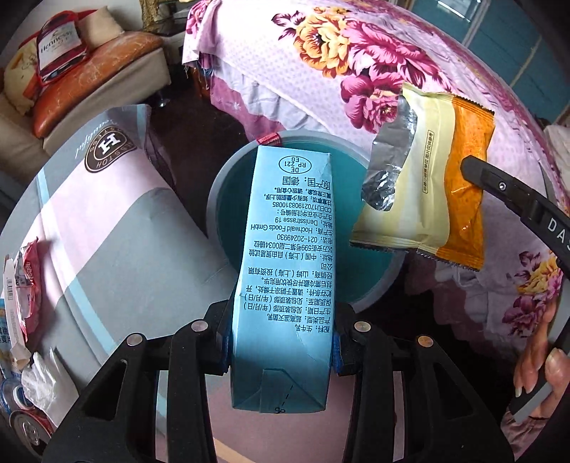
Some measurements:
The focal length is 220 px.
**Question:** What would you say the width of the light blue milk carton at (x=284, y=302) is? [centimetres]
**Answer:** 3.8

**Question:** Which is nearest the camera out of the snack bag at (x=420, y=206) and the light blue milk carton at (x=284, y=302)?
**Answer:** light blue milk carton

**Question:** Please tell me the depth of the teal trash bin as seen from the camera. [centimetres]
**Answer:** 25.2

